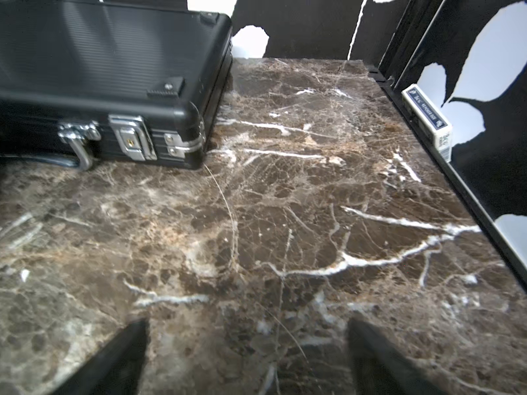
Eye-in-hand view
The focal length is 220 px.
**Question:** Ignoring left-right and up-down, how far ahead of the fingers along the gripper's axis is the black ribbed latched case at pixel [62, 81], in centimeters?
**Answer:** Roughly 13.5 centimeters.

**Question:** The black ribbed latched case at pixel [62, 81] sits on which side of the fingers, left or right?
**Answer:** Hmm, left.

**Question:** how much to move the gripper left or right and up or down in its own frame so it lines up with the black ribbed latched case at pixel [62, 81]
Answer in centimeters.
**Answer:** Go 14.8 centimeters left and 9.0 centimeters up.

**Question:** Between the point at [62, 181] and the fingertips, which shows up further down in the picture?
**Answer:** In the picture, the fingertips appear further down.

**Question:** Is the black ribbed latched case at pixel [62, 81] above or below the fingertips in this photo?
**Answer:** In the photo, the black ribbed latched case at pixel [62, 81] is above the fingertips.

